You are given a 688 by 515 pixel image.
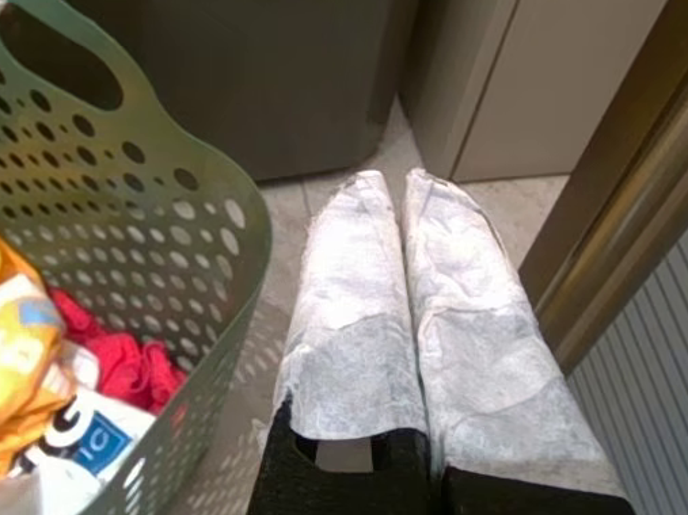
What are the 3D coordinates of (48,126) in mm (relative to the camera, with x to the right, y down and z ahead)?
(-204, -89, 592)

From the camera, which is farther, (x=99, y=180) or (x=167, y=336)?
(x=167, y=336)

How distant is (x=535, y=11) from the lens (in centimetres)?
72.7

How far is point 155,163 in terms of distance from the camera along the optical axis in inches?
22.06

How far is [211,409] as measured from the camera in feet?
1.84

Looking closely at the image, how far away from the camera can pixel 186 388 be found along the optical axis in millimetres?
466

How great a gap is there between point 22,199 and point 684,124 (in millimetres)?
529

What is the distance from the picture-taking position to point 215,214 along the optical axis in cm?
56.4

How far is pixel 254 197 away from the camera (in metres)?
0.52

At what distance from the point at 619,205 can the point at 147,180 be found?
32.5 cm

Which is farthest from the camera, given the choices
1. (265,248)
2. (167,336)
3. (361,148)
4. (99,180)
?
(361,148)

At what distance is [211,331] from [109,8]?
25.6cm

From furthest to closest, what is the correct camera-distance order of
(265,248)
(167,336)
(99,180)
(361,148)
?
(361,148) > (167,336) > (99,180) > (265,248)

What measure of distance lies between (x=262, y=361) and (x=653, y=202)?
19.34 inches

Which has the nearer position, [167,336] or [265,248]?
[265,248]

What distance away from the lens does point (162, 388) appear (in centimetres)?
65.5

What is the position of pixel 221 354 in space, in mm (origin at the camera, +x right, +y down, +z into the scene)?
(-69, 54, 489)

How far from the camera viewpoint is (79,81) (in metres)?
0.58

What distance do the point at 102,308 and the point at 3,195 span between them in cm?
12.3

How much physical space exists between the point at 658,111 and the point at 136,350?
1.632 feet

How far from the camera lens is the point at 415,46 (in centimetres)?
88.7

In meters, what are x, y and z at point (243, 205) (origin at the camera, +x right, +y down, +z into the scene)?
(-0.063, -0.031, 0.535)
